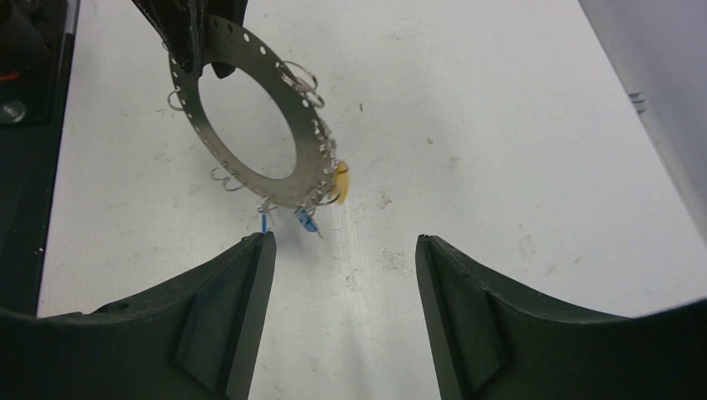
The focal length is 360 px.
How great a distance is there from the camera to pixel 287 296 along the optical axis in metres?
0.35

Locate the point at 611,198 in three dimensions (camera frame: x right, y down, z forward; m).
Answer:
(0.302, -0.001, 0.415)

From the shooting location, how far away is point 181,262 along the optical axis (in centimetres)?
36.1

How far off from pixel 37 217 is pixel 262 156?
23.6 cm

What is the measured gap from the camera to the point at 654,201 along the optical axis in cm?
41.7

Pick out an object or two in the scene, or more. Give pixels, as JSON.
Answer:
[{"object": "yellow tag", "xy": [342, 182]}, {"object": "ring", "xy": [308, 142]}]

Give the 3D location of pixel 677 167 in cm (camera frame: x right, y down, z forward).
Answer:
(40.8, -4.1, 44.7)

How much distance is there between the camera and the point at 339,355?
339 mm

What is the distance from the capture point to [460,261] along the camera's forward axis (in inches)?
4.37

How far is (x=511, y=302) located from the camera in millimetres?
77

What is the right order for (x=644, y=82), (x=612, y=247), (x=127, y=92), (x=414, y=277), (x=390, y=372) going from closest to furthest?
1. (x=390, y=372)
2. (x=414, y=277)
3. (x=612, y=247)
4. (x=127, y=92)
5. (x=644, y=82)

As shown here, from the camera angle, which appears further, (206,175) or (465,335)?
(206,175)

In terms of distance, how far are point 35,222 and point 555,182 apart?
0.57 m

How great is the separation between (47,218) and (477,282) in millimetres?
443

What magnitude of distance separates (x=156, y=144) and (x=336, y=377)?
31.7cm

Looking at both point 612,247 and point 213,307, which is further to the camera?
point 612,247

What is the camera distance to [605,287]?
37.7 centimetres

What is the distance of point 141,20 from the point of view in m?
0.47
